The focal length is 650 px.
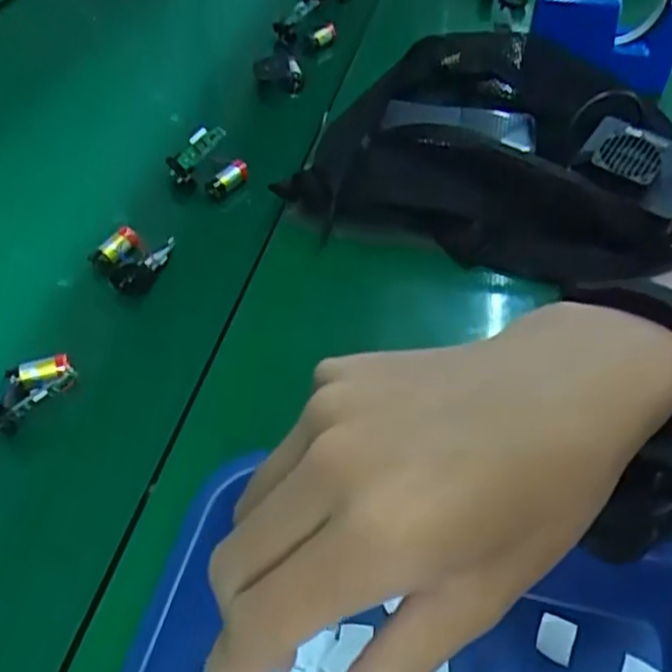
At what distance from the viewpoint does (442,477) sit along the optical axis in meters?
0.16

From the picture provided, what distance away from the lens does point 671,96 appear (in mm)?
664

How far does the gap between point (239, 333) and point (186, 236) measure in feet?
0.36

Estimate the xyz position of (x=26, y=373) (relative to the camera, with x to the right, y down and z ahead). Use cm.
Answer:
(-18.2, 2.2, 38.0)

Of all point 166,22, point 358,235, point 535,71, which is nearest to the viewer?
point 358,235

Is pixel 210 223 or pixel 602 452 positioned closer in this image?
pixel 602 452

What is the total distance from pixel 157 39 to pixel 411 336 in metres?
0.89

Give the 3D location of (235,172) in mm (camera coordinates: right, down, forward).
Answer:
(-80, -129, 512)

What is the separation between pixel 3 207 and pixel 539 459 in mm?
597

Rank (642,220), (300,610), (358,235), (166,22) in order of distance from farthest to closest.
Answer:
(166,22) > (358,235) > (642,220) > (300,610)

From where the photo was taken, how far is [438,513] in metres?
0.15

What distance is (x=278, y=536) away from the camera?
0.17 m

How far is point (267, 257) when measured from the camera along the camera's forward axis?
17.91 inches

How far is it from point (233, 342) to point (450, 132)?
21.8 cm

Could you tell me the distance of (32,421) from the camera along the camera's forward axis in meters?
0.38

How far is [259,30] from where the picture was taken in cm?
70.1

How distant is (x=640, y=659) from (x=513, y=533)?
17.9cm

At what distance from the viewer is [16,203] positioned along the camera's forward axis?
2.008ft

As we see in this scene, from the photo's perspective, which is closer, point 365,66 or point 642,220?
point 642,220

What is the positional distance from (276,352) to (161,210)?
156 mm

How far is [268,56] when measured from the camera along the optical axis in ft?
2.29

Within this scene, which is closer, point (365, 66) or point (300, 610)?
point (300, 610)

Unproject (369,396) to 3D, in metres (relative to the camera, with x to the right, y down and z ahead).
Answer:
(0.009, 0.017, 0.181)
